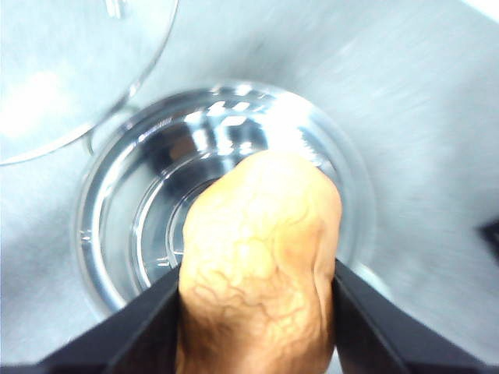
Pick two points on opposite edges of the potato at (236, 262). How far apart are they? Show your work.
Real span ≈ 4.6 cm
Edge pixels: (182, 259), (334, 269)
Apparent span = √((334 − 182)² + (269 − 259)²) = 152 px
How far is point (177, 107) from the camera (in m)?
0.327
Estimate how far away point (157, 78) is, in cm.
49.7
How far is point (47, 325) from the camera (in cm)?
38.3
